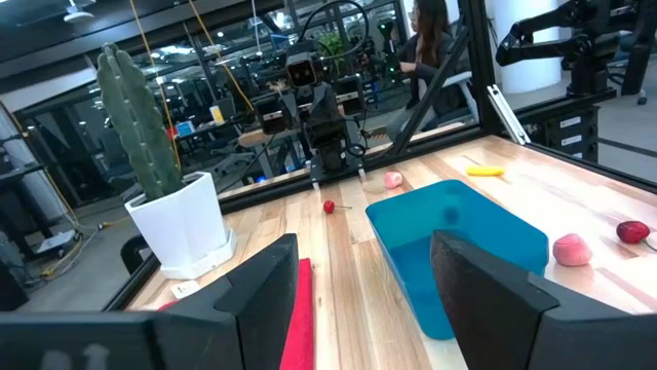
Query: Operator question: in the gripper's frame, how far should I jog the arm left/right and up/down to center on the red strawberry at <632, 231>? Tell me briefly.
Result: It's 29.5 centimeters to the right and 10.0 centimeters down.
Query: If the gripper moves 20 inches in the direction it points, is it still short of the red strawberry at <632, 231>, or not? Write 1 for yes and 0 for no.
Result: 0
